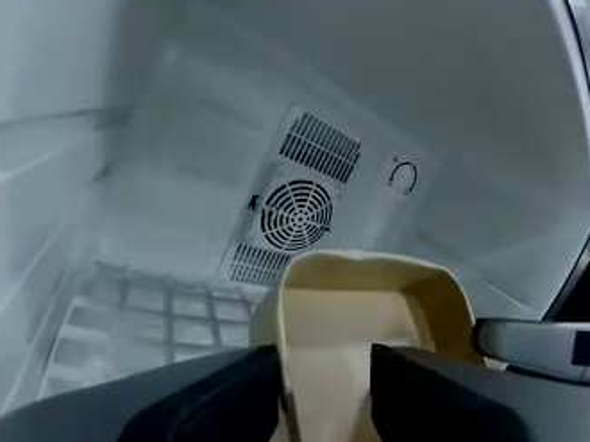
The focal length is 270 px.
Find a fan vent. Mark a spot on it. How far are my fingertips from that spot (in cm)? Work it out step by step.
Where the fingertips would meet: pixel (342, 336), depth ≈ 11.0 cm
Fan vent: pixel (297, 210), depth ≈ 27.3 cm
Ahead = object depth - fingertip depth = 27.3 - 11.0 = 16.3 cm
Right of the fingertips ≈ -3.5 cm
Down from the fingertips ≈ -5.6 cm
Total distance = √(ahead² + right² + down²) = √(16.3² + (-3.5)² + (-5.6)²) = 17.6 cm
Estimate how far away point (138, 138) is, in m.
0.193
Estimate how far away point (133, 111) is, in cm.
17.6
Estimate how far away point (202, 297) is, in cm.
27.7
